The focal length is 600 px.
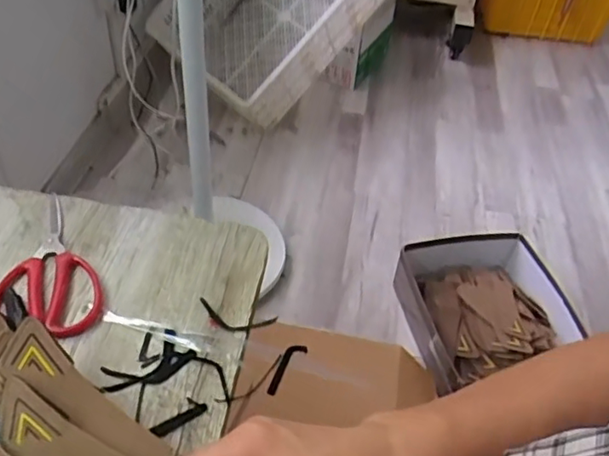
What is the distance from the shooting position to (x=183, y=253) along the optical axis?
2.051 ft

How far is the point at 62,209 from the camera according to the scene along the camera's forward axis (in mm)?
651

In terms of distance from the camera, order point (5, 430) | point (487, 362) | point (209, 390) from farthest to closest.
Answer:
point (487, 362) → point (209, 390) → point (5, 430)

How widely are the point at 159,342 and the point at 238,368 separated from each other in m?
0.075

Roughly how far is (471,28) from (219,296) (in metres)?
1.700

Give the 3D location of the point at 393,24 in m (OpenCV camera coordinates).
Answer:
(0.301, -0.694, 2.042)

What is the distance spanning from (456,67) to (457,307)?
1108mm

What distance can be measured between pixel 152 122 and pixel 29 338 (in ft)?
4.237

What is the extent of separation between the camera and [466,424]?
1.166 feet

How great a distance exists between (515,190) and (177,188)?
906 mm

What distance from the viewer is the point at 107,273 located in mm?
587

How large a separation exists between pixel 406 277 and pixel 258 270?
72.9 centimetres

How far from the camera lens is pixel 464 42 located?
2.028 m

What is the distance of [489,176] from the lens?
1611mm

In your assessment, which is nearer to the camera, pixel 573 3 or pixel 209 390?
pixel 209 390

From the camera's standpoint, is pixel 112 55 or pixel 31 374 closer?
pixel 31 374

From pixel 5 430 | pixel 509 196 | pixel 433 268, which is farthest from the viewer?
pixel 509 196

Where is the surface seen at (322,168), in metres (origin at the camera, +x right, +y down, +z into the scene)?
(0.048, -0.159, 1.609)

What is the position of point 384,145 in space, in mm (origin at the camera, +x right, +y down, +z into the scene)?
(216, -222, 1621)

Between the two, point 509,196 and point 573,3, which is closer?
point 509,196

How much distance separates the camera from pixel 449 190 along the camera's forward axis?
1.540 meters

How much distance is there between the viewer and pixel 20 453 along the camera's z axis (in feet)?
1.397

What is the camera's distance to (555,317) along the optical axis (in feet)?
3.902
